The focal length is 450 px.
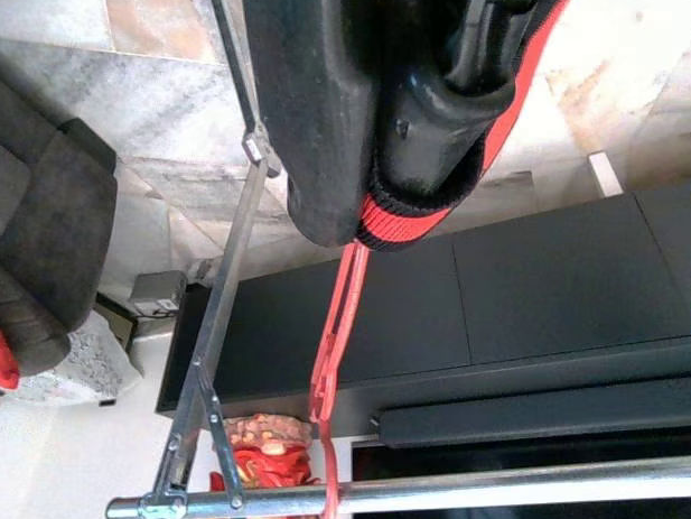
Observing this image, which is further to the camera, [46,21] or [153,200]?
[153,200]

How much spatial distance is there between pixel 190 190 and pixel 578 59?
0.96 m

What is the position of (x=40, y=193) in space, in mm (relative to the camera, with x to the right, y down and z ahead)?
(-588, -127, 863)

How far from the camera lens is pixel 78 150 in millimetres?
962

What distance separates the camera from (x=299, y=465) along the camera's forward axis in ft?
3.45

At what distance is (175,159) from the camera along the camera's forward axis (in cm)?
111.2

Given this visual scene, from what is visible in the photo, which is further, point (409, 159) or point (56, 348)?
point (56, 348)

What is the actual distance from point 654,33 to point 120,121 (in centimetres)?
111.4

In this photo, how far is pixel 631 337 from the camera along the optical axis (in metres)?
0.74

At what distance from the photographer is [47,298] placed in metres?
0.85

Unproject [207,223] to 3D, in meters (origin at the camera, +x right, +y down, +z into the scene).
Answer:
(-0.405, -0.104, 1.319)

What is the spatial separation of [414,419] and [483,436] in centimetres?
14.4

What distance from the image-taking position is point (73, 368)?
4.707ft

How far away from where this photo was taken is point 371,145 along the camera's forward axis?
7.3 cm

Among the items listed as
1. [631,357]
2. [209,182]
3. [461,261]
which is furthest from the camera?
[209,182]

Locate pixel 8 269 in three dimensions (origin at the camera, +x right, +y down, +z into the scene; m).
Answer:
(-0.603, 0.018, 0.797)

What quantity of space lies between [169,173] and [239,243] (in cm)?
65.6

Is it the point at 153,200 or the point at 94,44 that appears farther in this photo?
the point at 153,200

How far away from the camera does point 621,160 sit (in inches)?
43.67

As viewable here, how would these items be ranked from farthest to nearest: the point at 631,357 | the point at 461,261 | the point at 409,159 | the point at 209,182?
the point at 209,182
the point at 461,261
the point at 631,357
the point at 409,159

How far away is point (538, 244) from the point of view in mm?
892

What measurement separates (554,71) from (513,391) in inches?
25.91

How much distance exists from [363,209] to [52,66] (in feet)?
3.60
